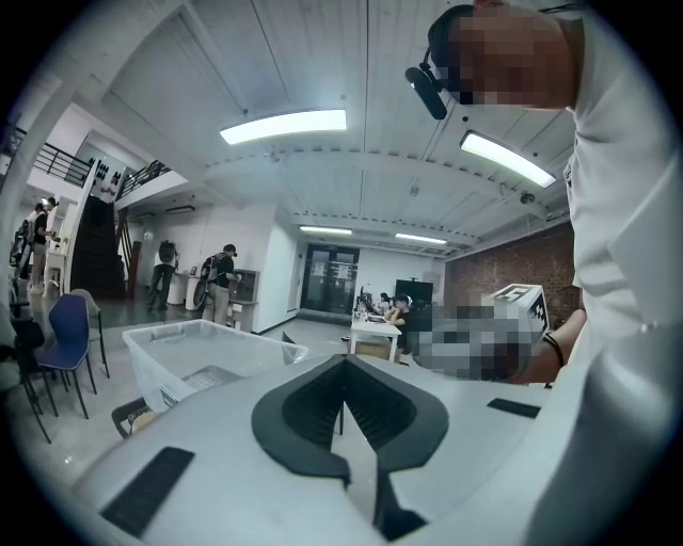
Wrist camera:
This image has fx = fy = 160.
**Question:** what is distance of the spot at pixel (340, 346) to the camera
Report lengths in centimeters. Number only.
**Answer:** 312.8

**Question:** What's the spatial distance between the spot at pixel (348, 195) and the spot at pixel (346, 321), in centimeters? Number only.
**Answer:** 341.3

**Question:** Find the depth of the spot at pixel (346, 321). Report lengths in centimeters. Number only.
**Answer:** 464.3

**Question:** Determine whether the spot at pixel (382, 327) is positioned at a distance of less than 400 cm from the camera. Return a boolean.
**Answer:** True

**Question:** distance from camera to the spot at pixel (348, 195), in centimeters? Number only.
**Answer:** 278.9

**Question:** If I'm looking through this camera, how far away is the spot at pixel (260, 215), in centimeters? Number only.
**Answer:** 309.5

